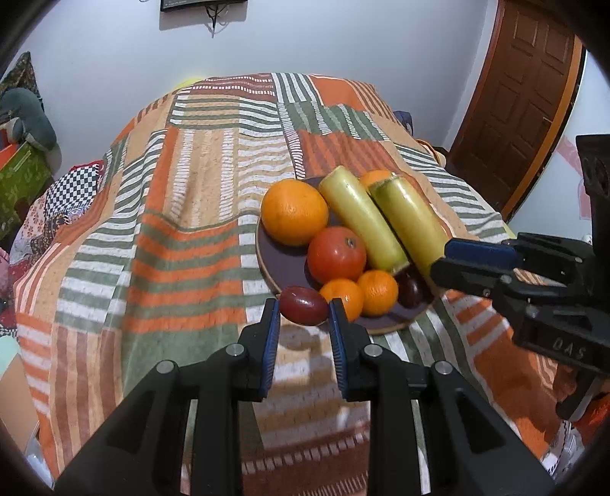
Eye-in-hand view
Work out how far the small dark red plum located at (304, 305) is from the camera's viewpoint. Use meters.
0.115
Work out how far the dark plate located at (284, 263) is from the camera's viewpoint. Use meters.
0.205
Work out how far the spot at (241, 89) is from the camera's viewpoint. Use meters.
0.380
Work out how far the spot at (341, 71) is from the camera's viewpoint. Use meters.
1.078
Work out how far the spot at (489, 358) is from the camera's viewpoint. Use meters.
0.157
Work out how far the striped blanket located at (190, 228) is from the camera's viewpoint. Use meters.
0.231
Find the depth of the spot at (115, 263). Use meters.
0.177
